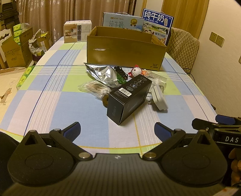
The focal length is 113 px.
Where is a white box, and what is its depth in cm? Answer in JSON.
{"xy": [77, 31], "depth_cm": 59.4}
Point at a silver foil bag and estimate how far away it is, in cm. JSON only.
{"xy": [104, 73], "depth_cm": 37.3}
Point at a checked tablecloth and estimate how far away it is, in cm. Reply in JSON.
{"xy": [60, 93], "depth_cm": 32.0}
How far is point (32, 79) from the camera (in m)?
0.347
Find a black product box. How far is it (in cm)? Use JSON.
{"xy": [128, 99], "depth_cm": 22.9}
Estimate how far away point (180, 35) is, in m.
0.757
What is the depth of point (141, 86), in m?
0.268
